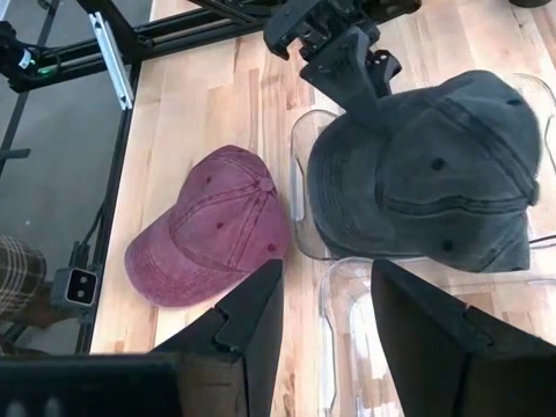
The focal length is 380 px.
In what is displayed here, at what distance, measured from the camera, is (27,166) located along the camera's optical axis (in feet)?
7.335

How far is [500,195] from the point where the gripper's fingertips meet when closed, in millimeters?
173

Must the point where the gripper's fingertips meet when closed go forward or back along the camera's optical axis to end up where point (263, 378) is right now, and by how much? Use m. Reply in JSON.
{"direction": "back", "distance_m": 0.034}

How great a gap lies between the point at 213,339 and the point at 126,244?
535 millimetres

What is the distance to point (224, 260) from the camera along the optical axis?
16.70 inches

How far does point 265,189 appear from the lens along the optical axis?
0.437m

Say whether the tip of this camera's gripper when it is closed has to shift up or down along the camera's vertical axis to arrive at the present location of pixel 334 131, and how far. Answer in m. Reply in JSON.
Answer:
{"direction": "up", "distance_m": 0.086}

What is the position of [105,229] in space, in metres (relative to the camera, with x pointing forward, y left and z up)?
(0.576, 0.259, -0.032)

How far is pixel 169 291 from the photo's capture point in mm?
468

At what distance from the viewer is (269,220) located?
0.424 m

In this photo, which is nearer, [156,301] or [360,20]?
[360,20]

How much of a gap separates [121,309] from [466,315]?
0.522 meters

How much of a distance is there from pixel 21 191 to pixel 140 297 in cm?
207.1

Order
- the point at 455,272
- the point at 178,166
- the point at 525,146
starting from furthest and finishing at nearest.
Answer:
the point at 178,166
the point at 455,272
the point at 525,146

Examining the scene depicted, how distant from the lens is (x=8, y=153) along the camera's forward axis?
2.333 metres

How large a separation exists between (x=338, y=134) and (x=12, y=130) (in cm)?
275.8

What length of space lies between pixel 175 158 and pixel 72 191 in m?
1.698

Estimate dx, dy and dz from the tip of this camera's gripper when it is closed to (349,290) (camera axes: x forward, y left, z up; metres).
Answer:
(0.320, -0.067, -0.076)

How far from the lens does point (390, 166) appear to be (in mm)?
280

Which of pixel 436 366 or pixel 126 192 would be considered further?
pixel 126 192

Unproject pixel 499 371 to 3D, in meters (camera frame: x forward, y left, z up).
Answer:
(0.049, -0.030, -0.022)

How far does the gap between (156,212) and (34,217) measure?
1846mm

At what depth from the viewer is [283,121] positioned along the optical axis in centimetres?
56.4

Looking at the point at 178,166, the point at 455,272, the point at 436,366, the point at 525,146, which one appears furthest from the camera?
the point at 178,166

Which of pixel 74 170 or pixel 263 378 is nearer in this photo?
pixel 263 378

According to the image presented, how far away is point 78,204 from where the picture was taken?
1.972 metres

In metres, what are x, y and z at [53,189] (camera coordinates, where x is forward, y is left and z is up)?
(2.075, 1.211, 0.103)
